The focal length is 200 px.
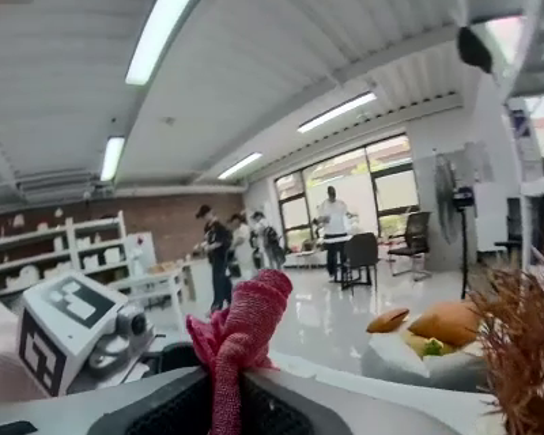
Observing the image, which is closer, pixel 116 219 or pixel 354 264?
pixel 354 264

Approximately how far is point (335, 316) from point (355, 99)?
108.40 inches

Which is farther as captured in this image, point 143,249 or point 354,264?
point 143,249

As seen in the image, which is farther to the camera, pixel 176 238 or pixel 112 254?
pixel 176 238

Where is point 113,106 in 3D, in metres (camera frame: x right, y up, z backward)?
(-1.817, 1.494, -2.014)

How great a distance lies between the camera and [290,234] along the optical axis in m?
5.38

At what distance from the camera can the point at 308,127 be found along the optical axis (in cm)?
326.1

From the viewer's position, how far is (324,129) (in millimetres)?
4345

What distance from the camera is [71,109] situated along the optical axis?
167.0 cm

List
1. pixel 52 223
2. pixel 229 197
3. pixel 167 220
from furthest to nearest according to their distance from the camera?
pixel 229 197 → pixel 167 220 → pixel 52 223

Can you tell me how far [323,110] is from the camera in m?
3.24

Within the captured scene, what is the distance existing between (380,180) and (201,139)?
142.70 inches

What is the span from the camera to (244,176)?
554.7 centimetres

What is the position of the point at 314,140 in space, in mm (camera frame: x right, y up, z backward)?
(988, 1747, -4801)

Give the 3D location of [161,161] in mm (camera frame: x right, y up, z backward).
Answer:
(-2150, 1231, -3795)

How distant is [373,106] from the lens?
3635mm

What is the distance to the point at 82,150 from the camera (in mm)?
2394

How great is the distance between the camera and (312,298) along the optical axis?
295.7 centimetres

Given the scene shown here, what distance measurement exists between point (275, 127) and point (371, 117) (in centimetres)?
208.0

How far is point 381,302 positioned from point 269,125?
9.894ft

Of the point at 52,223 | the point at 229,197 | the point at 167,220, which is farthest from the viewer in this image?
the point at 229,197

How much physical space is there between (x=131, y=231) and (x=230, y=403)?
478.0 cm

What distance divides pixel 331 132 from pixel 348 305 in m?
3.59
